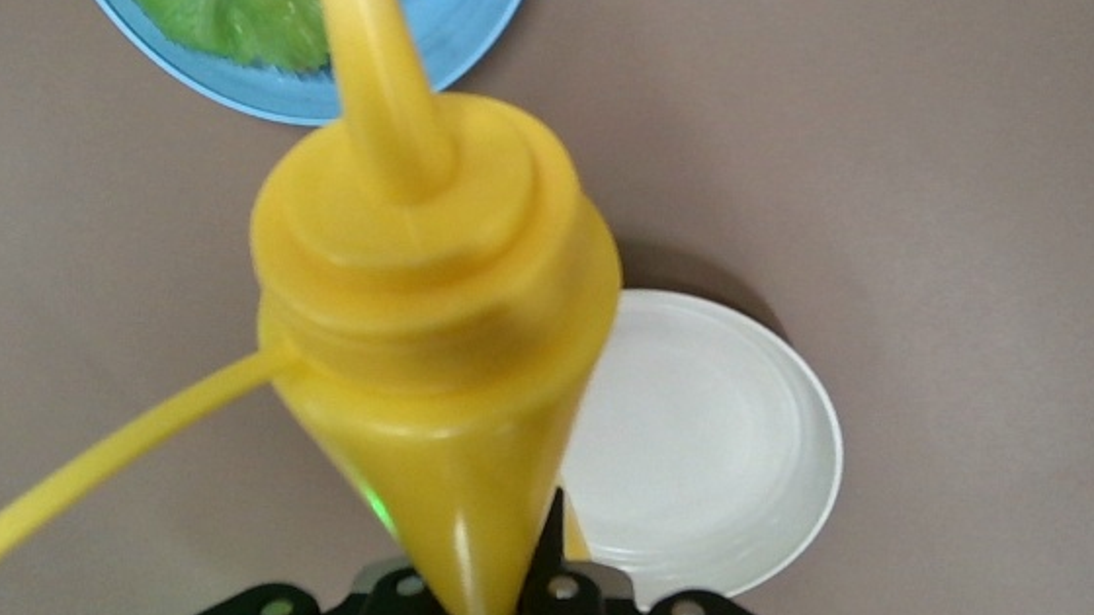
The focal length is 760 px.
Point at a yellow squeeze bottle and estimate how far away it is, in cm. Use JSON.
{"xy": [434, 252], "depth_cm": 8.1}
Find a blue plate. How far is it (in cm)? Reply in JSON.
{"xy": [462, 0], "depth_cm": 30.4}
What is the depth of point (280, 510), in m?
0.44
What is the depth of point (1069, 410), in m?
0.37
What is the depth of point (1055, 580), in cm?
41.7
